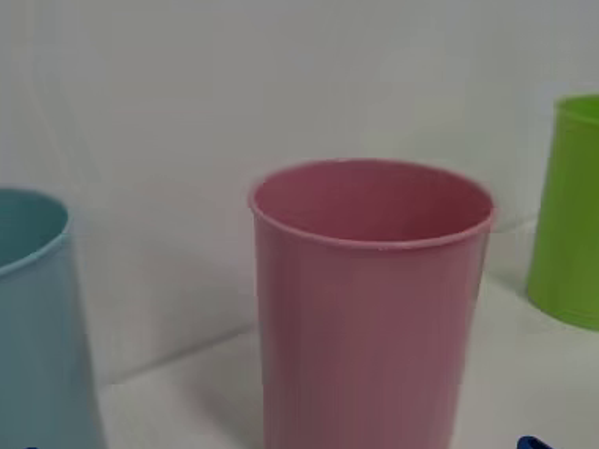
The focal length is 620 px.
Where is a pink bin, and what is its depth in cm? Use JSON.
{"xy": [366, 303], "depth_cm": 36.8}
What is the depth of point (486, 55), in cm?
71.6
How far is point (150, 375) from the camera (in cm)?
61.0
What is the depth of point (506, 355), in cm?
62.9
